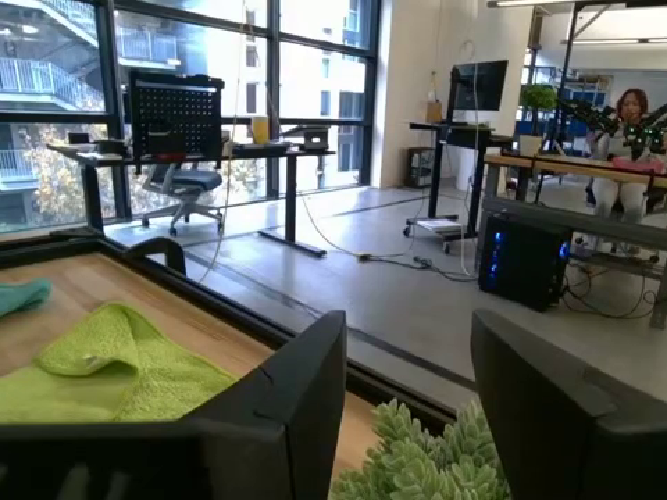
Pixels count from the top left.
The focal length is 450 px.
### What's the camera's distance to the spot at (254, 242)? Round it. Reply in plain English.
It's roughly 12 feet from the lens.

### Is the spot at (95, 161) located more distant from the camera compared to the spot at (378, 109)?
no

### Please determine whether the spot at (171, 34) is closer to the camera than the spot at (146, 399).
no

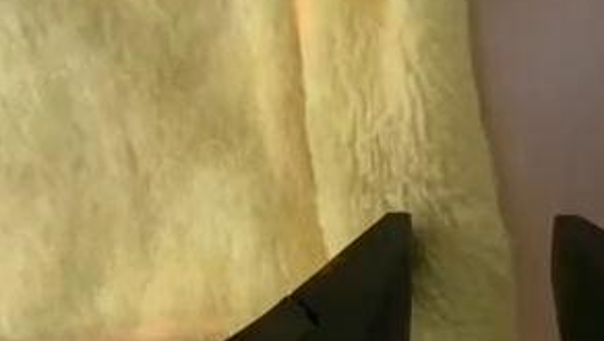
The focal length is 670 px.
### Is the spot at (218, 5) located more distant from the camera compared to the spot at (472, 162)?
yes

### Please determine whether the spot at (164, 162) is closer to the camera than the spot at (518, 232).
no

